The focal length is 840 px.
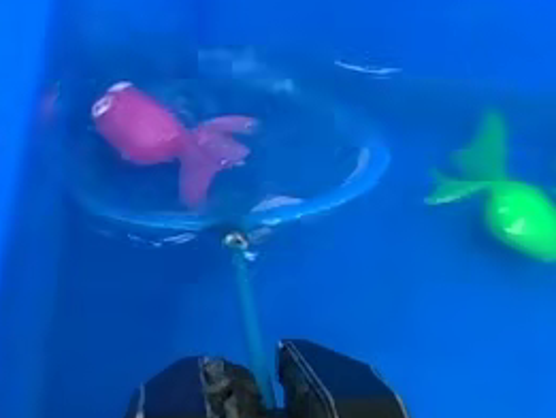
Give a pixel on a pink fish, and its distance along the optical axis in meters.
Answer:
(156, 133), 0.191 meters

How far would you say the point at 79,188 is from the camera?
0.19 m

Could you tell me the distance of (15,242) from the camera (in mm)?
117

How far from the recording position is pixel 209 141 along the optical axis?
199mm

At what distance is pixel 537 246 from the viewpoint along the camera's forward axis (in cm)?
21.1

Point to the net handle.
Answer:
(248, 299)

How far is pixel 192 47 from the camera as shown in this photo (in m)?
0.21

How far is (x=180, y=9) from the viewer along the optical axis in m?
0.20

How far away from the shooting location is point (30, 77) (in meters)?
0.13
